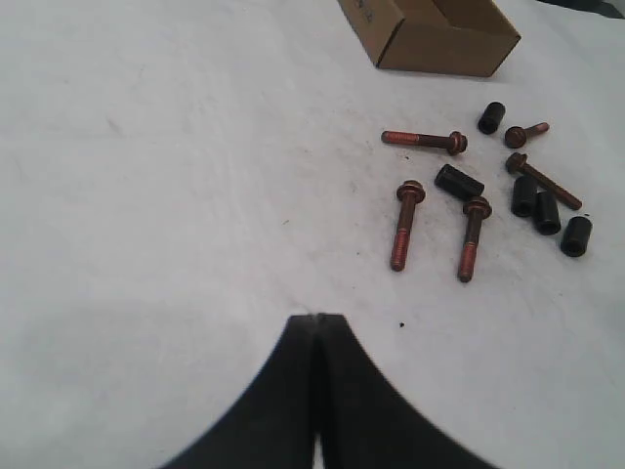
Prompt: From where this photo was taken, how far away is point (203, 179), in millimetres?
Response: 292 millimetres

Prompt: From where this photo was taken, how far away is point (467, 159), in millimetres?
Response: 399 millimetres

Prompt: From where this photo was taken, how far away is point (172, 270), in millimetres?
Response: 250 millimetres

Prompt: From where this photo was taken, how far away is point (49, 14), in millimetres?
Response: 328 millimetres

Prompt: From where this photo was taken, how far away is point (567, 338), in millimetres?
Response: 321 millimetres

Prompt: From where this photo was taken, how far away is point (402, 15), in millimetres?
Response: 398 millimetres

